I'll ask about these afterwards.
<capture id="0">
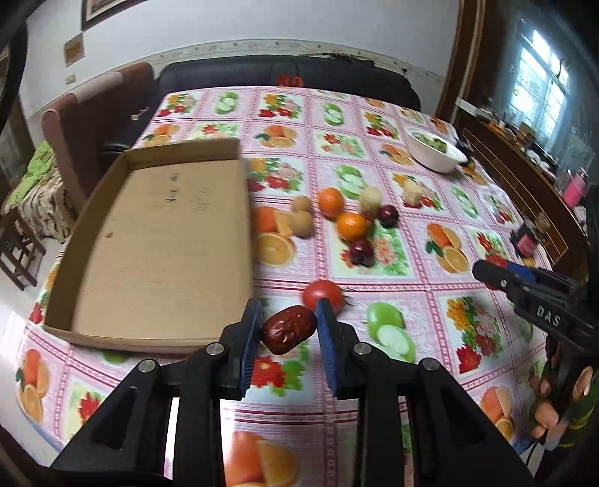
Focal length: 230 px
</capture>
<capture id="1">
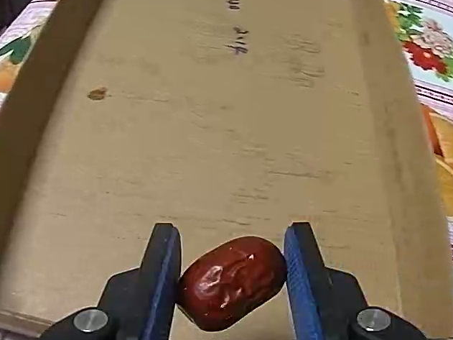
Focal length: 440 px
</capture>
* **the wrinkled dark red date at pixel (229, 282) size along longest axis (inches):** 1.2
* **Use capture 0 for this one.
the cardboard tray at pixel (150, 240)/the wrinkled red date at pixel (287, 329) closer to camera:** wrinkled red date
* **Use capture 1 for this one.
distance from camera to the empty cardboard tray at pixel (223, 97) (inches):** 10.3
